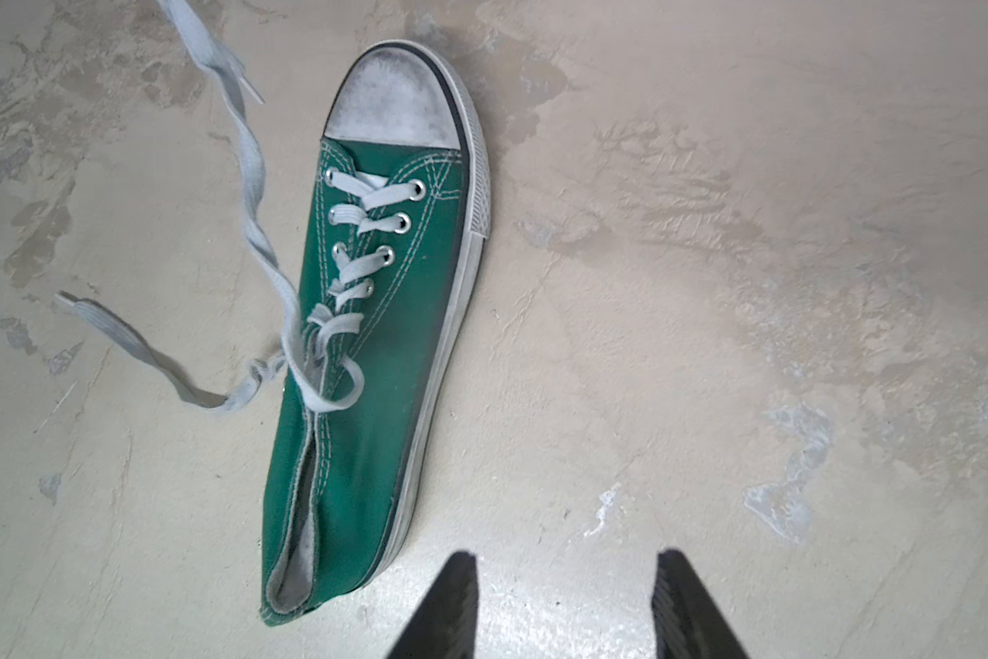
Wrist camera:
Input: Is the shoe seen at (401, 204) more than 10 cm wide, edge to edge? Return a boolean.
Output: false
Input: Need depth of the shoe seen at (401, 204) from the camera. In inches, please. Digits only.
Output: 10.1
